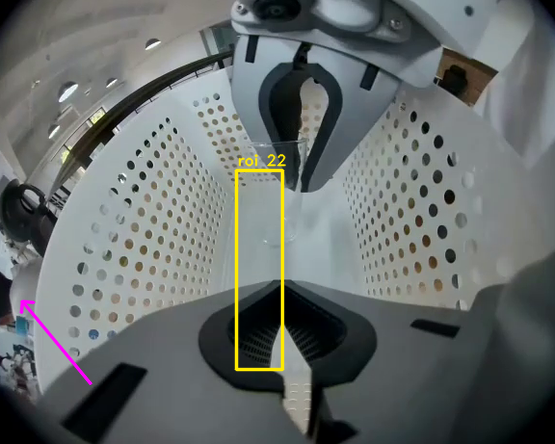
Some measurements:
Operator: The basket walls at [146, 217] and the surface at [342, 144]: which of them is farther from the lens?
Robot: The basket walls at [146, 217]
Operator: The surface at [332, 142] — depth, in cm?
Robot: 7.5 centimetres
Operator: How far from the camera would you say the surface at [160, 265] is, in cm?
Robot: 14.1 centimetres
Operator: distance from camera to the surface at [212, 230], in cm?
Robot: 25.1 centimetres
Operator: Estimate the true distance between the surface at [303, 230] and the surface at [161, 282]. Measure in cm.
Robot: 22.4 centimetres
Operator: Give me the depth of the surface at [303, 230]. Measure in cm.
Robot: 25.7 centimetres
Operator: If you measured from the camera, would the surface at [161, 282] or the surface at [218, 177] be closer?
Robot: The surface at [161, 282]
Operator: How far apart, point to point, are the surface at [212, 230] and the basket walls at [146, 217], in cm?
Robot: 12.9 centimetres
